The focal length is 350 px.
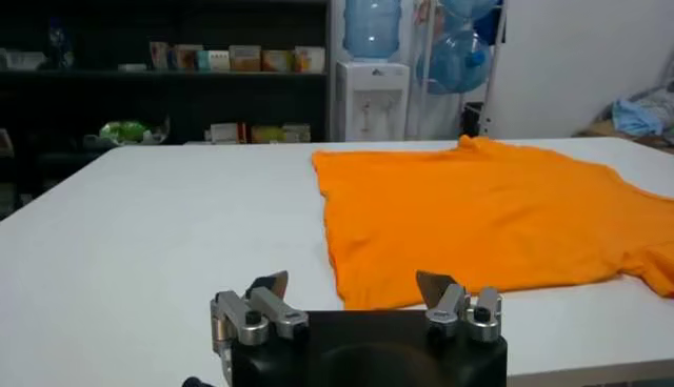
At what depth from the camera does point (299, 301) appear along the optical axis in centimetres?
33.2

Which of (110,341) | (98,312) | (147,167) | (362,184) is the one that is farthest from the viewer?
(147,167)

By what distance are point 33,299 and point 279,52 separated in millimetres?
1590

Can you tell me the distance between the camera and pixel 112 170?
0.61 m

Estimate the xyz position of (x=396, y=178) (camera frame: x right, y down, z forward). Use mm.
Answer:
(101, -36, 595)

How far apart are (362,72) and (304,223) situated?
121.3 centimetres

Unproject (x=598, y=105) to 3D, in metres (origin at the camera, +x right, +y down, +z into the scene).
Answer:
(1.629, -0.582, 2.144)

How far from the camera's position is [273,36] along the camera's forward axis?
1737 mm

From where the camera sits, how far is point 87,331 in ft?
0.97

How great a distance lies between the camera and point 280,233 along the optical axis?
439 mm

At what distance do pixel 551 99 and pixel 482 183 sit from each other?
1935mm

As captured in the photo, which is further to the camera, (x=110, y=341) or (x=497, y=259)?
(x=497, y=259)

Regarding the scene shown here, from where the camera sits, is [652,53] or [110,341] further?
[652,53]

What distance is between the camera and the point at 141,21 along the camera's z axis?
5.371ft

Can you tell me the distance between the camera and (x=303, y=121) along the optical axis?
75.01 inches

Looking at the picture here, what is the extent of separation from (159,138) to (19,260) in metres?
1.49

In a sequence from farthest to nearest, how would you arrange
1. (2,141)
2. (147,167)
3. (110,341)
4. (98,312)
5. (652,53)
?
1. (652,53)
2. (2,141)
3. (147,167)
4. (98,312)
5. (110,341)

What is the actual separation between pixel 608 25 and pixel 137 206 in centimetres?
252.2

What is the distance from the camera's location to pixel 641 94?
2124 millimetres

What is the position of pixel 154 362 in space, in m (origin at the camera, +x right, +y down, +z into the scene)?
(-0.144, 0.128, 0.271)

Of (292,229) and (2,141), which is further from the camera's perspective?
(2,141)

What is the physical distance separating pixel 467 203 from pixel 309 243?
0.25 m

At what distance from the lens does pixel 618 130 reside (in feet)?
6.45
